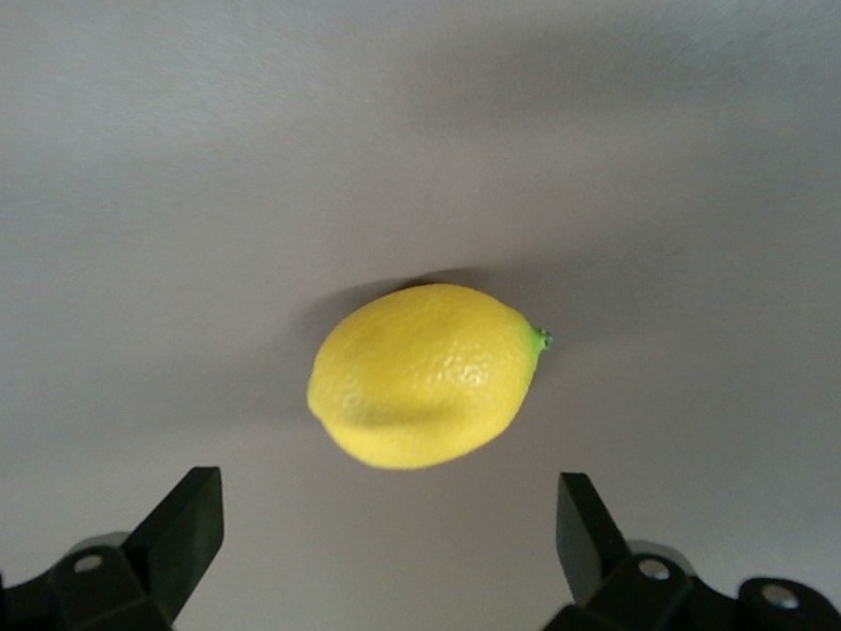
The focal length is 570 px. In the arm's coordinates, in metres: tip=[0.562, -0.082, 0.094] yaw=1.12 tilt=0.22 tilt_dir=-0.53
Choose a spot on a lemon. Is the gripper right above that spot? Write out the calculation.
Lemon: at (424, 375)
Where the gripper would land: (397, 443)
Offset right in the image ≈ 0.009 m
Offset up in the image ≈ 0.023 m
Image right, in the arm's axes = (cos(yaw), sin(yaw)) = (cos(1.12), sin(1.12)) = (0.436, 0.900)
Image up, in the arm's axes = (-sin(yaw), cos(yaw)) = (-0.900, 0.436)
Move = offset right · image right + offset up · image up = 0.009 · (0.436, 0.900) + 0.023 · (-0.900, 0.436) = (-0.017, 0.018) m
Target = tip + move = (0.562, -0.082) + (-0.017, 0.018) = (0.545, -0.064) m
Length of the move = √((-0.017)² + 0.018²) = 0.025 m
Lined up (within 0.02 m)? 0.025 ≥ 0.02, so no
